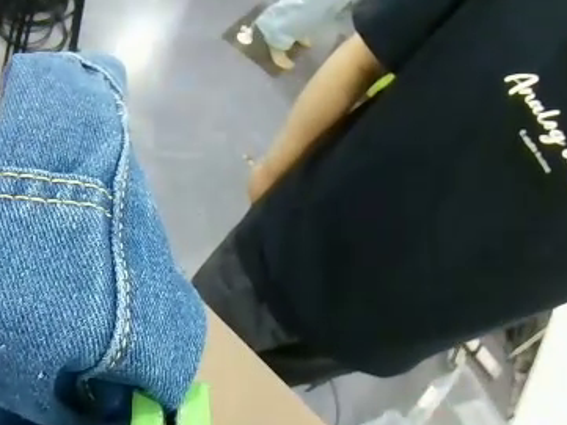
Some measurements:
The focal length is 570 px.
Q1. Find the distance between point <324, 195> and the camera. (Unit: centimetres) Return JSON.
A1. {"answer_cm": 68.9}

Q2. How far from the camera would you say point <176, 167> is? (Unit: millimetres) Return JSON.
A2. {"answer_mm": 1839}

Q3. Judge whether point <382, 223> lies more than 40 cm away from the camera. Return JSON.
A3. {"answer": true}

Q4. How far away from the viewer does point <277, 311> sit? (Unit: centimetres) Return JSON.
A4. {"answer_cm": 82.1}

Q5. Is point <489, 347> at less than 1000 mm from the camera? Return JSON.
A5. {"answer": false}

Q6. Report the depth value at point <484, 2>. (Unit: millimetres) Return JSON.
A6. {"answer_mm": 501}

